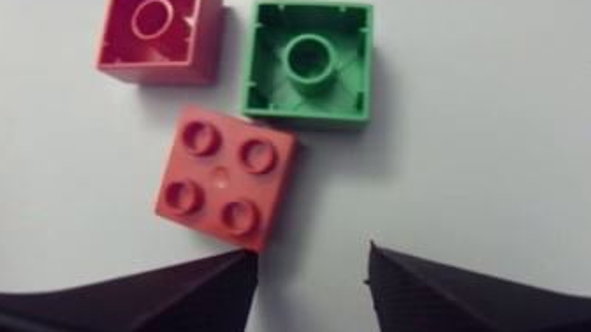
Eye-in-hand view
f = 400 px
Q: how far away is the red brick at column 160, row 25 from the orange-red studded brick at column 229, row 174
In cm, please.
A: 5
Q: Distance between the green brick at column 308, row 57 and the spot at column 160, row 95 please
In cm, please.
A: 5
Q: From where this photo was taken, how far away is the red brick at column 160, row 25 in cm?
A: 11
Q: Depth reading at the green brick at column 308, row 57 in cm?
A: 11
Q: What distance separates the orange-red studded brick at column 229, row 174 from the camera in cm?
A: 10
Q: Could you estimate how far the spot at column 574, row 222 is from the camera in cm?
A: 11
